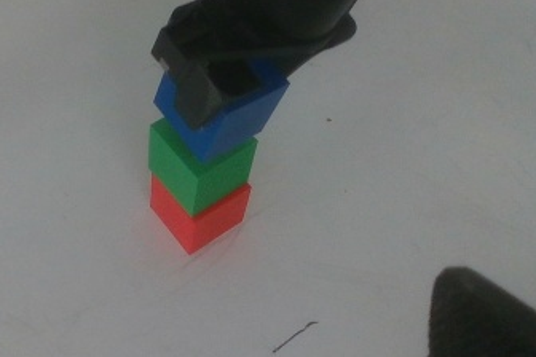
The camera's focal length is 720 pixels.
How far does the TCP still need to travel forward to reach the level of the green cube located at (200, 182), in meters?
0.310 meters more.
